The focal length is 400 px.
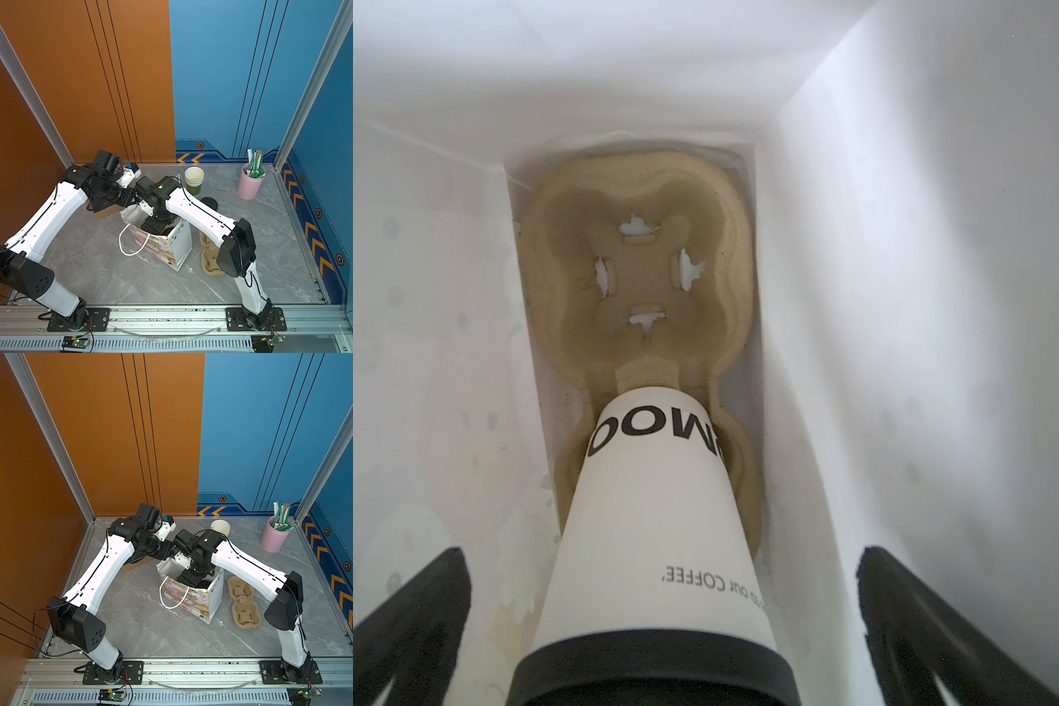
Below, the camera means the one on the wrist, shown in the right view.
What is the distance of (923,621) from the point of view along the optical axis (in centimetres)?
7.8

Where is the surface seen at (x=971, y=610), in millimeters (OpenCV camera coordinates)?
(60, 55, 99)

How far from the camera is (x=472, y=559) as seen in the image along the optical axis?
12.6 cm

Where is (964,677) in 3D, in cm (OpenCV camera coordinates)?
(4.0, 4.8, 6.9)

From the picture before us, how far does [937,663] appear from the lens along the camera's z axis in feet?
0.247

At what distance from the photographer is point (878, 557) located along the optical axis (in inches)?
3.68

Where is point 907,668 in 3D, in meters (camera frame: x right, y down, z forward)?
(0.040, 0.060, 0.087)

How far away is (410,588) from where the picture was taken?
0.074 metres

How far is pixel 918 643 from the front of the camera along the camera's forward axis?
80mm

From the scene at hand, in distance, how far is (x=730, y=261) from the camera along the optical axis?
164mm

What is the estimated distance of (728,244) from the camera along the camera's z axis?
6.37 inches

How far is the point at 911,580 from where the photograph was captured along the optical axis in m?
0.085
